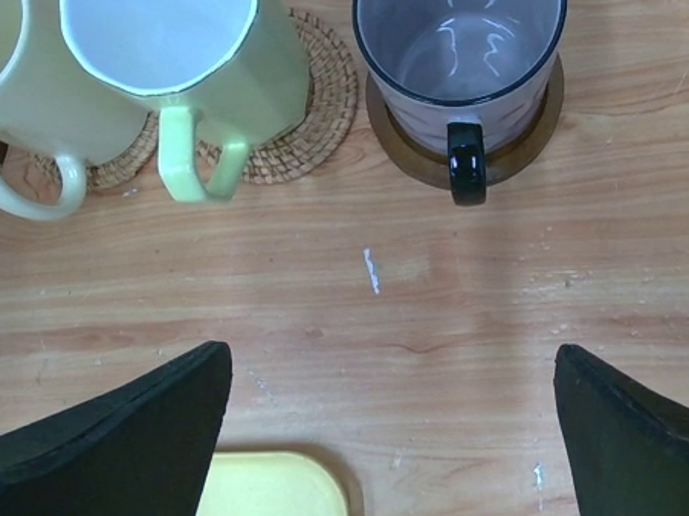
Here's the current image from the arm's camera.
[INFO] the dark coaster at (530, 145) left-right offset from the jaws: 3 in right
[INFO] jaw tips to the grey-purple cup at (460, 25) forward along the tool axis: 9 in
[INFO] forward distance from the fingertips along the tool axis to the dark coaster at (530, 145): 7 in
